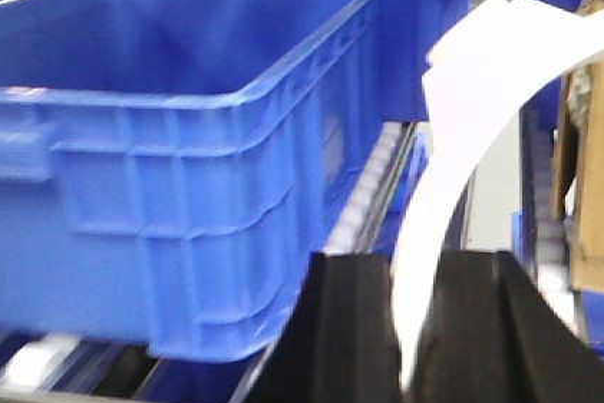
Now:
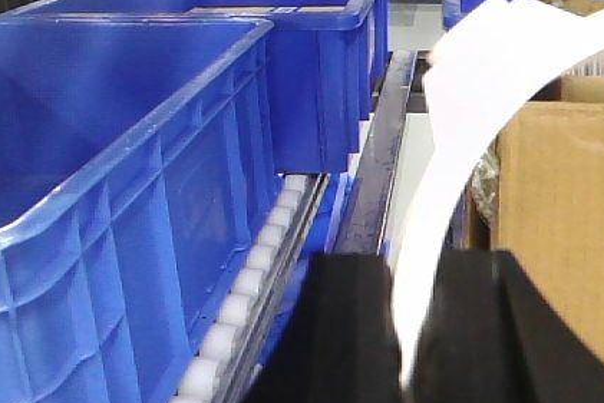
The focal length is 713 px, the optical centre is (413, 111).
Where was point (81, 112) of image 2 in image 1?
[215, 57]
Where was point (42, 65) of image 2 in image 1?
[186, 15]
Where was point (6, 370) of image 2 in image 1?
[225, 201]
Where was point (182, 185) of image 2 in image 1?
[323, 101]
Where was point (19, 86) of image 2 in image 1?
[166, 33]
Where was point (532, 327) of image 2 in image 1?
on the gripper
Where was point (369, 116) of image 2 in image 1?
hidden
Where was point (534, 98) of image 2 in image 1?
out of view
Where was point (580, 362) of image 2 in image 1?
on the gripper
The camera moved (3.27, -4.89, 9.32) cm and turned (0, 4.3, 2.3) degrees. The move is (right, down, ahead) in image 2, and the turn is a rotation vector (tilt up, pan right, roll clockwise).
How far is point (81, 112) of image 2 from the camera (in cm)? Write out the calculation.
In image 1: (215, 57)
Lens distortion: small
Without the rotation = (215, 57) rotated by (0, -4.3, -2.3) degrees = (154, 65)
Shift in x = 154 - 81 = 73 px
Pixels from centre = 154 - 413 = -259 px
Depth = (focal length * move right - pixels from centre * move ahead) / shift = (713 * 3.27 - (-259) * 9.32) / 73 = (2331.51 - (-2413.88)) / 73 = 4745.39 / 73 = 65.0 cm
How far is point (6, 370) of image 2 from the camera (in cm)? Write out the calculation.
In image 1: (225, 201)
Lens distortion: small
Without the rotation = (225, 201) rotated by (0, -4.3, -2.3) degrees = (170, 212)
Shift in x = 170 - 6 = 164 px
Pixels from centre = 170 - 413 = -243 px
Depth = (focal length * move right - pixels from centre * move ahead) / shift = (713 * 3.27 - (-243) * 9.32) / 164 = (2331.51 - (-2264.76)) / 164 = 4596.27 / 164 = 28.0 cm
